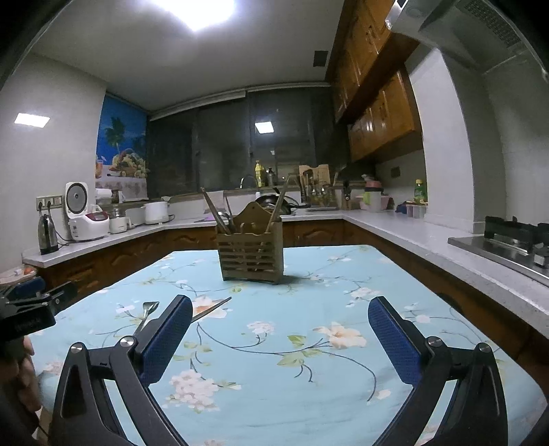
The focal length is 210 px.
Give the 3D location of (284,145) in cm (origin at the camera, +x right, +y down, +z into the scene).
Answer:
(7.5, -90.3, 199.6)

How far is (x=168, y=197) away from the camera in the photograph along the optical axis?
1971 millimetres

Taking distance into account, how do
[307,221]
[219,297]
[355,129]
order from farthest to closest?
[355,129] > [307,221] > [219,297]

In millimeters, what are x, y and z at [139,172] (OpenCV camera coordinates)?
(-1522, -696, 1886)

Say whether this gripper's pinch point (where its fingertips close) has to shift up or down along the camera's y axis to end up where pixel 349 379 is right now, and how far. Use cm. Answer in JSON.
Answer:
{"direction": "down", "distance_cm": 11.1}

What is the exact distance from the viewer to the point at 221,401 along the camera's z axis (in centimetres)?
15.3

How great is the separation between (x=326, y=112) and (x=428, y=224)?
170.0cm

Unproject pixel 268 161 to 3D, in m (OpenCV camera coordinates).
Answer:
(-0.087, -0.742, 2.025)

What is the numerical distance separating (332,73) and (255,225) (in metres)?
2.02

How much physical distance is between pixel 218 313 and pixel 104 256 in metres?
1.04

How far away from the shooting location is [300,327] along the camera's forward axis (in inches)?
10.96

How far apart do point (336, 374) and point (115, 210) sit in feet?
5.52

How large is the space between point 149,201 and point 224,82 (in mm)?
1521

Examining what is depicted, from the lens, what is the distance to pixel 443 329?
0.665 feet

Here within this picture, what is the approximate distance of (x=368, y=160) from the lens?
64.78 inches

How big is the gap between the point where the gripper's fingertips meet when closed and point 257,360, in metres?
0.14

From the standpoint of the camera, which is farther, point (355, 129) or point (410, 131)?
point (355, 129)

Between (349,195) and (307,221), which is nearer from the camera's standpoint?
(307,221)

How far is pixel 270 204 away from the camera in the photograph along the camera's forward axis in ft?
4.85

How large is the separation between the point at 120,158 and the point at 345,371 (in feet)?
7.68

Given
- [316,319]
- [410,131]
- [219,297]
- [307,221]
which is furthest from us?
[307,221]

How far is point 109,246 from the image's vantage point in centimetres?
92.8

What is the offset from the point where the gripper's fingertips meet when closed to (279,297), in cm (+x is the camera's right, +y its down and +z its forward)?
(0.2, 7.8, 24.8)

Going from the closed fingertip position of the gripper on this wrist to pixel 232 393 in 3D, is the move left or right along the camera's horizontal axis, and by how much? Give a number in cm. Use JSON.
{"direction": "left", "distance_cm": 4.6}

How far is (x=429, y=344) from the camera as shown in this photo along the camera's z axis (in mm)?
57

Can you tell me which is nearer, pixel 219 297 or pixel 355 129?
pixel 219 297

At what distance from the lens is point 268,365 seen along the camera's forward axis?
0.21 metres
